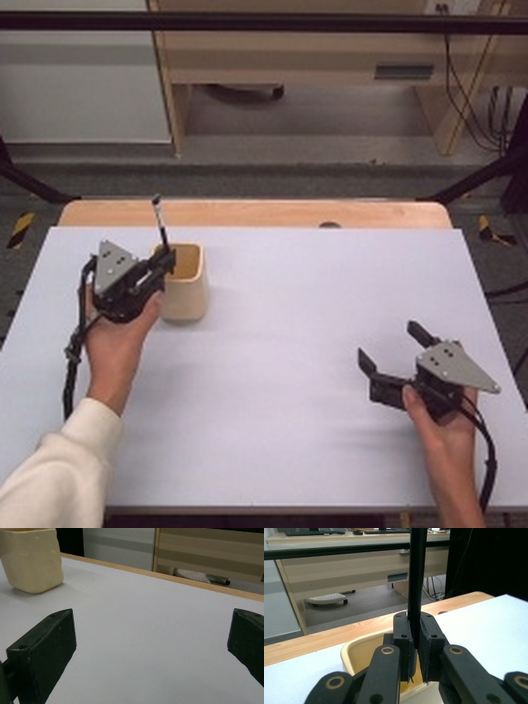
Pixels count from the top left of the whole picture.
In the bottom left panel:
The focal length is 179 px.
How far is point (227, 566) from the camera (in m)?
1.26
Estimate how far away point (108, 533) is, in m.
1.58
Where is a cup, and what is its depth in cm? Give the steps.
Position in the image: (29, 557)
Edge pixels: (2, 563), (59, 551)
Span in pixels = √((59 - 2)² + (563 - 551)²) = 58 px
Real span ≈ 9.9 cm
Depth = focal length · real span / span in pixels = 179 · 9.9 / 58 = 30.6 cm
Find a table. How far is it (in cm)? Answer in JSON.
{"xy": [148, 630], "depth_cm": 24.8}
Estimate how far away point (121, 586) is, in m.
0.38
